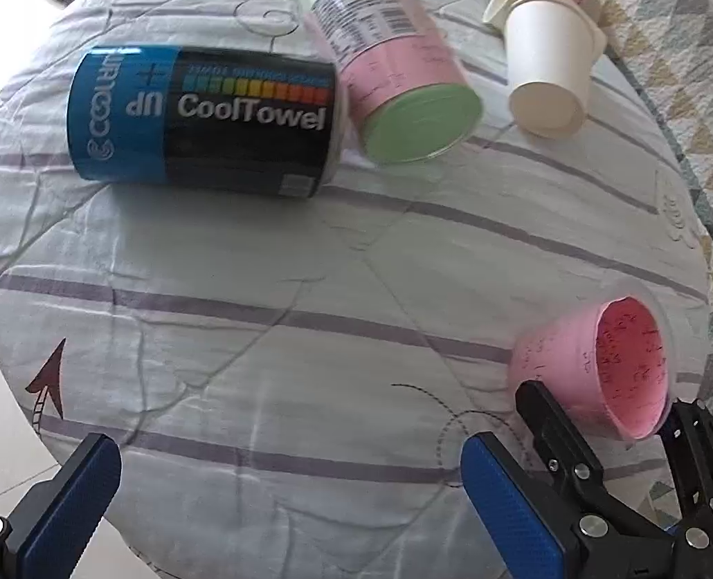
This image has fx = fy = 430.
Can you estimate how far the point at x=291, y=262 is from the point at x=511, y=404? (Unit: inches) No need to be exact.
5 inches
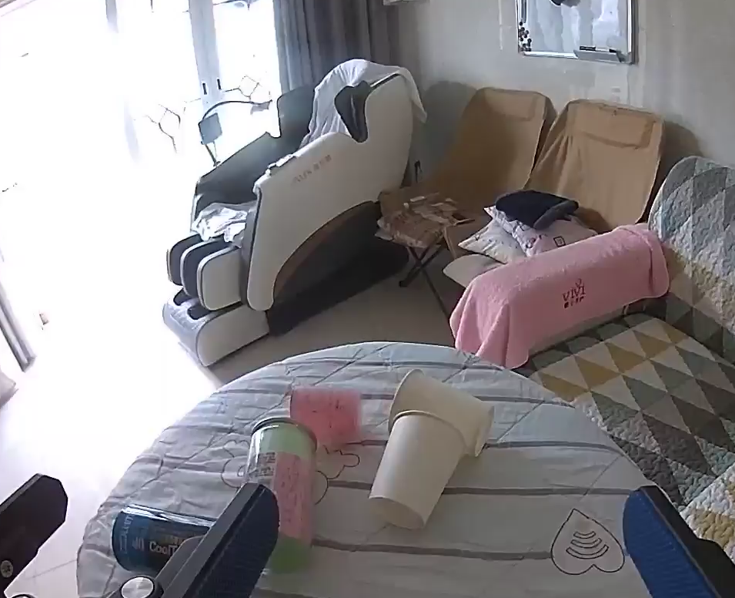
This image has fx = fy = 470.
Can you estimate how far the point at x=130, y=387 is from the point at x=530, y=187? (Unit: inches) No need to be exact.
74 inches
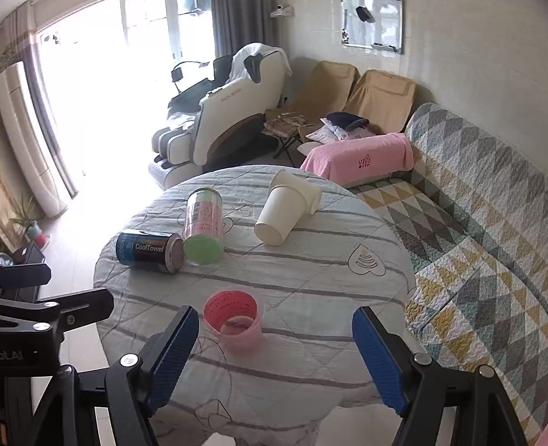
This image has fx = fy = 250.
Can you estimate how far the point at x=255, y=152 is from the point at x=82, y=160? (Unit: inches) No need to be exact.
86 inches
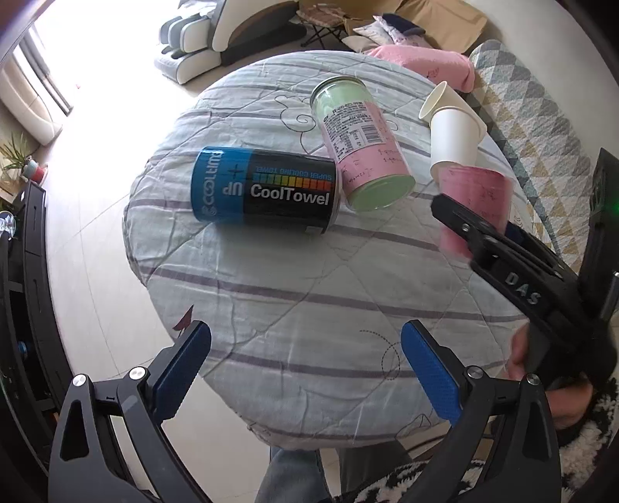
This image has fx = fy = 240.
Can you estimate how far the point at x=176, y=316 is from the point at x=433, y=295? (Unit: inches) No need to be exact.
10 inches
